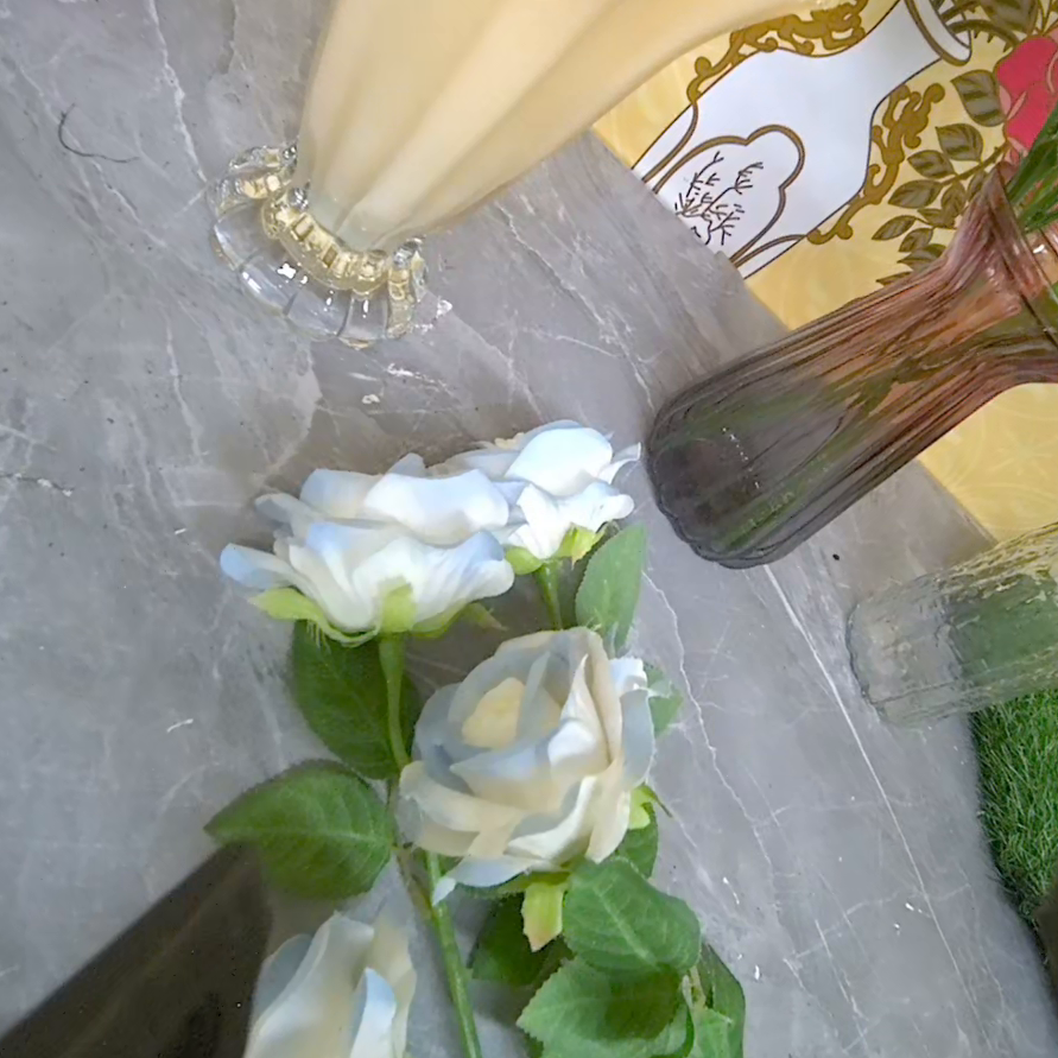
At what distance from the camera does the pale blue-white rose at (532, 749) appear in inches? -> 8.6 in
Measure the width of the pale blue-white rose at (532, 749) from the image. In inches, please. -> 2.9 in
